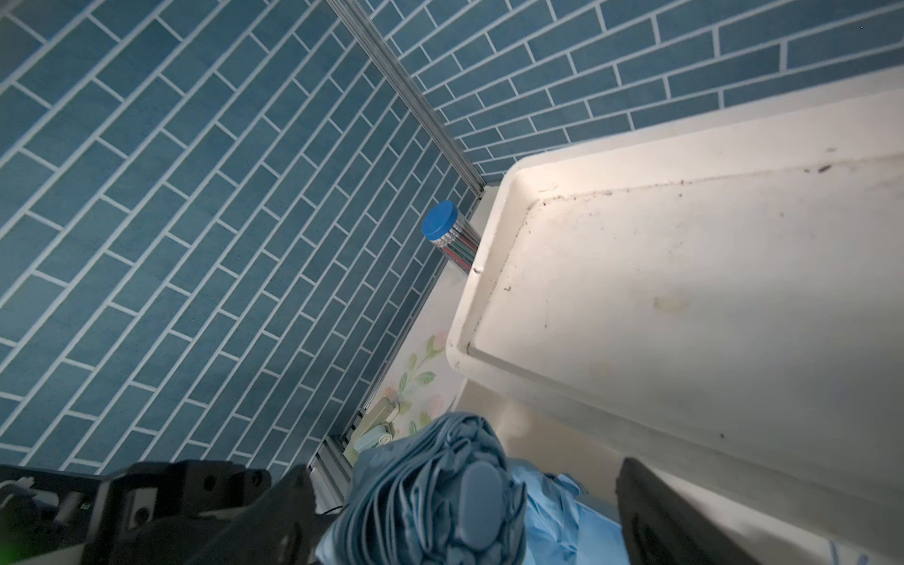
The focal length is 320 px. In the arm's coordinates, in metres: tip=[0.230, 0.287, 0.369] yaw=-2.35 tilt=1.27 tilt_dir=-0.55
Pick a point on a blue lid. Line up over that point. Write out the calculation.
Blue lid: pixel (440, 218)
Where the gripper would land: (523, 501)
Error right in the picture ~ -0.140 m
Error up in the picture ~ 0.396 m
Picture right, in the arm's axes = (cos(yaw), sin(yaw)) = (cos(-2.35), sin(-2.35)) = (-0.703, -0.711)
Picture up, in the arm's axes = (-sin(yaw), cos(yaw)) = (0.711, -0.703)
Move = error right * picture right + error up * picture up = -0.140 * (-0.703, -0.711) + 0.396 * (0.711, -0.703) = (0.380, -0.179) m
Target = tip + move = (0.230, 0.287) + (0.380, -0.179) = (0.610, 0.108) m
Distance to move = sqrt(0.380**2 + (-0.179)**2) = 0.420 m
Already lined up (within 0.02 m)? 0.420 >= 0.02, so no
